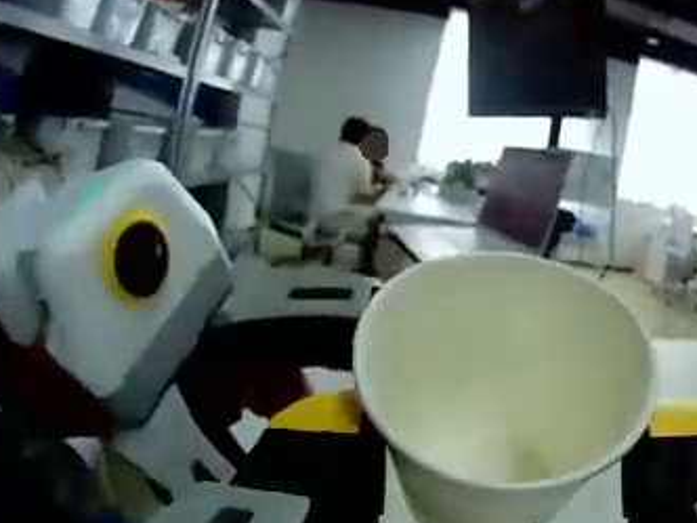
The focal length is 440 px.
| depth of the point at [324, 78] (metres) | 4.78 |
| the point at [307, 85] depth estimate (metres) | 4.82 |
| the point at [269, 278] camera range (metres) | 0.19 |
